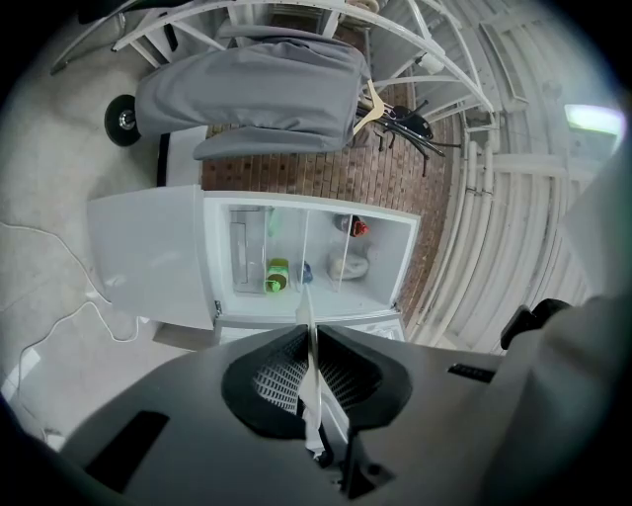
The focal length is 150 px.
Looking through the camera, the point at (303, 256) is about 67 cm away.
As for the point at (323, 193) and the point at (242, 196), the farther away is the point at (323, 193).
Along the camera's viewing axis, the point at (328, 178) is 97 cm out.
The range from the camera to the point at (269, 145) is 47 cm.
The range from the camera to the point at (311, 115) is 43 cm.
In this image, the depth of the point at (205, 246) is roughly 43 cm.
